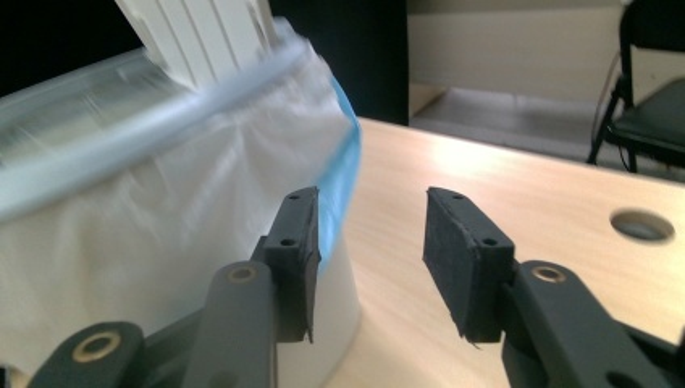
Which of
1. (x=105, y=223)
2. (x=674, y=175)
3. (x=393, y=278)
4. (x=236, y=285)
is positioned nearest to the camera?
(x=236, y=285)

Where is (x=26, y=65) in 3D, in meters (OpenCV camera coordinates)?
(-0.823, -0.334, 0.912)

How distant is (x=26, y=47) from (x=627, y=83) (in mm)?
1554

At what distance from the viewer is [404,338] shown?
31.0 cm

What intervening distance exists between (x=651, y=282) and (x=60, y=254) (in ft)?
1.360

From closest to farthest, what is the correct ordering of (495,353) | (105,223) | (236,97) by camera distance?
(105,223), (236,97), (495,353)

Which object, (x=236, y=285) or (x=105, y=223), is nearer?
(x=236, y=285)

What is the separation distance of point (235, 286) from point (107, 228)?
0.089 meters

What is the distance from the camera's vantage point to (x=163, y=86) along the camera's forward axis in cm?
27.6

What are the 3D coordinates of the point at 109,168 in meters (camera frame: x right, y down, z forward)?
(-0.081, -0.009, 0.121)

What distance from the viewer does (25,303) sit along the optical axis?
0.124 m

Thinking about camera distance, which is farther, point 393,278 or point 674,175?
point 674,175

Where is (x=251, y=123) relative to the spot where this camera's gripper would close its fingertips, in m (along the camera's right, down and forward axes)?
(-0.047, -0.036, 0.035)

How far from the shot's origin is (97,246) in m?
0.126

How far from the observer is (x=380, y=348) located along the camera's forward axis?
0.307 m

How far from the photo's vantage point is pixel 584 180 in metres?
0.419

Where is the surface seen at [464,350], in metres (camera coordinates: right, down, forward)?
(0.102, 0.130, 0.291)

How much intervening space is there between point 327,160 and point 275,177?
0.036 m

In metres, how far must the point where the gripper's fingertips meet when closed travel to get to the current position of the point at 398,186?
0.382

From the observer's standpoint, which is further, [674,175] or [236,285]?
[674,175]

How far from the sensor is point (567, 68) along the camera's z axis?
1326mm

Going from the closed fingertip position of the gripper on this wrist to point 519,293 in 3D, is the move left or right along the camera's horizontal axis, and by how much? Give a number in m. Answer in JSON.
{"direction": "right", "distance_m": 0.026}

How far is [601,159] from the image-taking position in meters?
1.406

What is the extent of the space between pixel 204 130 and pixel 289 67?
5.5cm

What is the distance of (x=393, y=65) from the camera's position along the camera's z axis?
1.463 metres

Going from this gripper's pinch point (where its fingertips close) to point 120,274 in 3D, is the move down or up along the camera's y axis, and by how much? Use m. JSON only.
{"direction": "down", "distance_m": 0.024}

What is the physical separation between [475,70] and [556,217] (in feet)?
4.491
